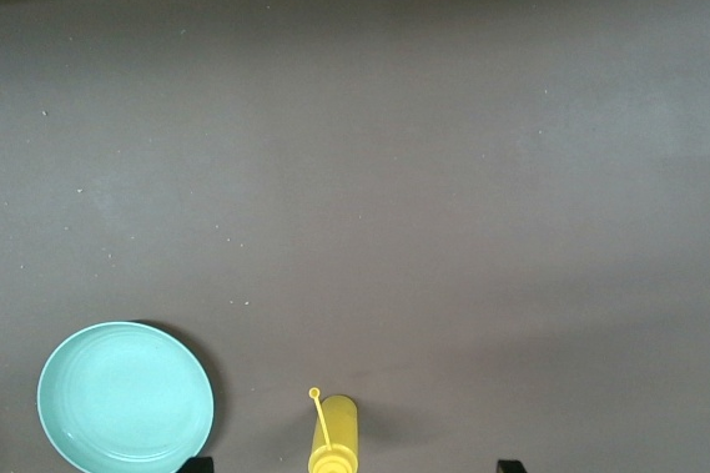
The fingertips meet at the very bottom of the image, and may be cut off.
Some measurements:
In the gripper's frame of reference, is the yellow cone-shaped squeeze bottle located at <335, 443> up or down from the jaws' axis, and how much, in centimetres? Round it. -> It's 12 cm down.
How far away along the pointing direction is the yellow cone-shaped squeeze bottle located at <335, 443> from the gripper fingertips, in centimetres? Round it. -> Around 29 cm forward.
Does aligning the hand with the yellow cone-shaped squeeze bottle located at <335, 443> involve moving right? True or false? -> false
